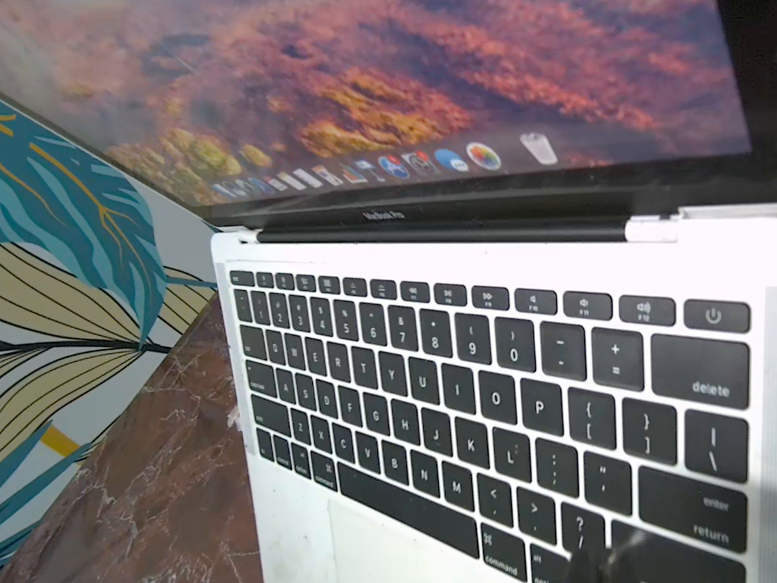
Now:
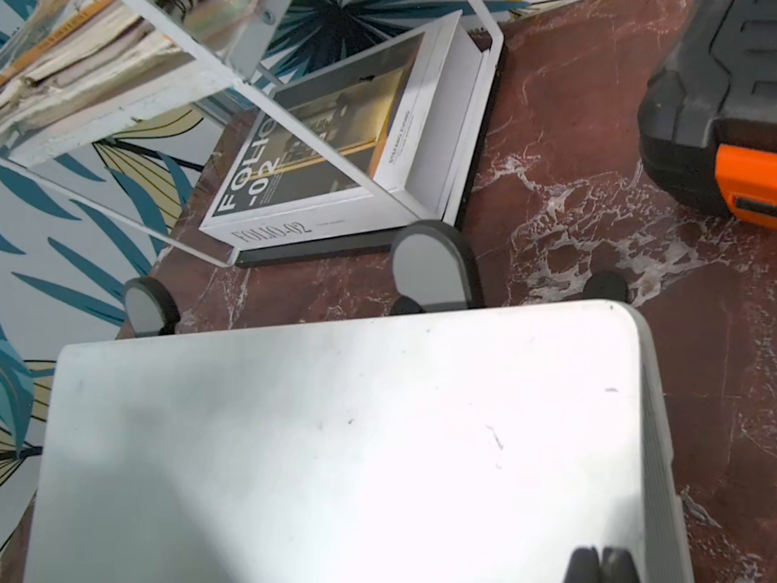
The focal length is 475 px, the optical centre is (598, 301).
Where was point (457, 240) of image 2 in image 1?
moved
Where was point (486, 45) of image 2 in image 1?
hidden
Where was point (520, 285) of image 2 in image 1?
hidden
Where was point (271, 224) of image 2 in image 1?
hidden
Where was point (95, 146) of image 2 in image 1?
hidden
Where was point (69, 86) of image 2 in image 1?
hidden
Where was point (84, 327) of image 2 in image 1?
hidden
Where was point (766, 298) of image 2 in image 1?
out of view
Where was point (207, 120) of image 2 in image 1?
hidden
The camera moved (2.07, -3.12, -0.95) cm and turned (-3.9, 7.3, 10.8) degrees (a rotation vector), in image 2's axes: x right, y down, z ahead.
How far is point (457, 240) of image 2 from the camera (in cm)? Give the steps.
Same point in image 1: it moved, so can't triangulate
Depth ≈ 14.7 cm
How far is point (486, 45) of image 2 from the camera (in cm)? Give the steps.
Same point in image 1: hidden, so can't triangulate
Depth ≈ 44.8 cm
